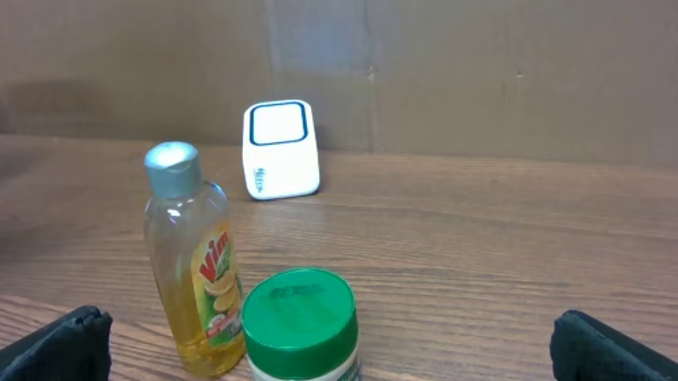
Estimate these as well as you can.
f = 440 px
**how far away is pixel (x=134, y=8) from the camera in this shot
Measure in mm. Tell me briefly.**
Its depth is about 674 mm.

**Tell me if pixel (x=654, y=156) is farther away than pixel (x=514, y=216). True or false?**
True.

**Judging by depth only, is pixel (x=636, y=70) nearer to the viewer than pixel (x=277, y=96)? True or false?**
True.

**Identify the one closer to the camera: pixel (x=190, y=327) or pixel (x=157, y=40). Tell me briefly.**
Closer: pixel (x=190, y=327)

